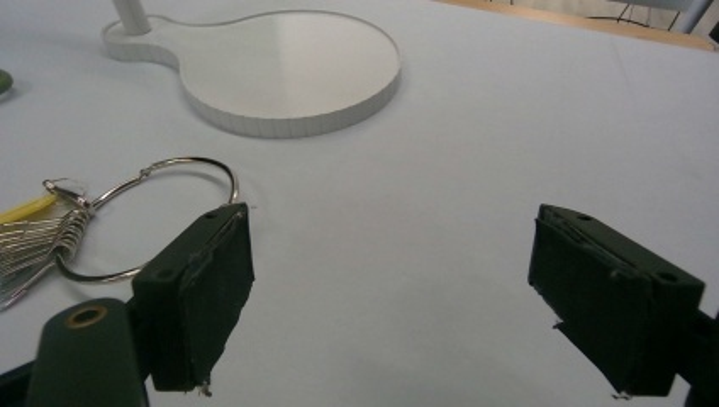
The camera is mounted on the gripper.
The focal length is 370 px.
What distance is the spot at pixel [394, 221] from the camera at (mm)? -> Close to 199 millimeters.
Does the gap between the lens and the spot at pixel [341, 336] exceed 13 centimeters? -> Yep
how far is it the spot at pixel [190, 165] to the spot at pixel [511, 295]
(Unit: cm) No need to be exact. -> The distance is about 19 centimeters.
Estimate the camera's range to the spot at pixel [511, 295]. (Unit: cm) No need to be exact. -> Its depth is about 17 centimeters.
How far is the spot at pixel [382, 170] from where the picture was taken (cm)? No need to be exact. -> About 22 centimeters from the camera.
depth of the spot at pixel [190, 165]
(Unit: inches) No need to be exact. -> Close to 9 inches.
